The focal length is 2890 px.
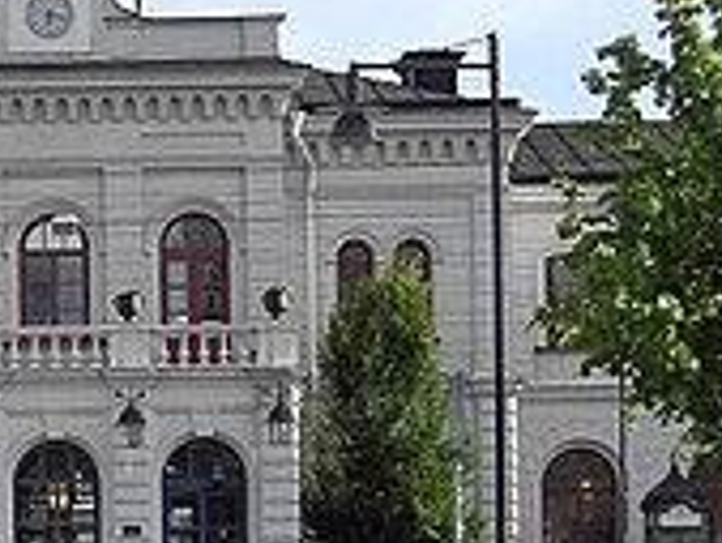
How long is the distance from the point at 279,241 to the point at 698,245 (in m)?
21.7

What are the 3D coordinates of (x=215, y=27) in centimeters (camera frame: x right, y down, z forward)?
(-238, -401, 4771)

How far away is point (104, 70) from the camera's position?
47.2 meters

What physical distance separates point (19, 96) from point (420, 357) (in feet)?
25.7

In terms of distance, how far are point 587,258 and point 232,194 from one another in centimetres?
2113

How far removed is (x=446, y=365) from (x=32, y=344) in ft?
25.4

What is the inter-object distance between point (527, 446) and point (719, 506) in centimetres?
361

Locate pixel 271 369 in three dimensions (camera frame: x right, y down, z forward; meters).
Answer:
(-1.42, 1.56, 46.03)

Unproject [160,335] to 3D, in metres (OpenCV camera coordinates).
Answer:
(-3.20, 1.03, 46.20)

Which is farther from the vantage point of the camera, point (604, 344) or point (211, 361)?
point (211, 361)

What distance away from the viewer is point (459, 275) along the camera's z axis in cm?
5025

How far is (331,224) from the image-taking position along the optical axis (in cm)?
5005

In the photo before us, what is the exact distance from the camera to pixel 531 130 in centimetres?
5503

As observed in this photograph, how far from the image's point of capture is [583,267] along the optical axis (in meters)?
27.5

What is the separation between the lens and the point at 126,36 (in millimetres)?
47788

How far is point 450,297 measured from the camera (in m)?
50.3

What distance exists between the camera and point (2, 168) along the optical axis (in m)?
47.7

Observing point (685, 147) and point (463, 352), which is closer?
point (685, 147)

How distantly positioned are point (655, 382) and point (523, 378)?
78.1 ft

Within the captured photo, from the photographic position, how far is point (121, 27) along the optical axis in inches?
1877

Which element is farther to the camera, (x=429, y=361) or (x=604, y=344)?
(x=429, y=361)
